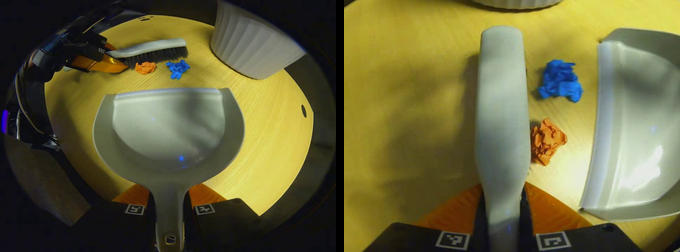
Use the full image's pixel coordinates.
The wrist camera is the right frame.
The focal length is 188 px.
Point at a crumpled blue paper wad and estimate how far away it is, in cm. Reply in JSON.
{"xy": [560, 81], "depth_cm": 16.0}
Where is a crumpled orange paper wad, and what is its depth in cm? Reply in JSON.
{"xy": [547, 141], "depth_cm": 14.3}
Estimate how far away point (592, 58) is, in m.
0.18
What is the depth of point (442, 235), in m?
0.06
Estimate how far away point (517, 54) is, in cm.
13.9
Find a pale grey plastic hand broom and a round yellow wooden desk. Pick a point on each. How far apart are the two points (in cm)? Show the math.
Pale grey plastic hand broom: pixel (502, 109), depth: about 12.1 cm
Round yellow wooden desk: pixel (371, 109), depth: about 16.9 cm
Gap across the image: about 13.9 cm
Depth gap = 16.9 - 12.1 = 4.8 cm
Distance = sqrt(gap across the image^2 + depth gap^2) = sqrt(13.9^2 + 4.8^2) = 14.7 cm
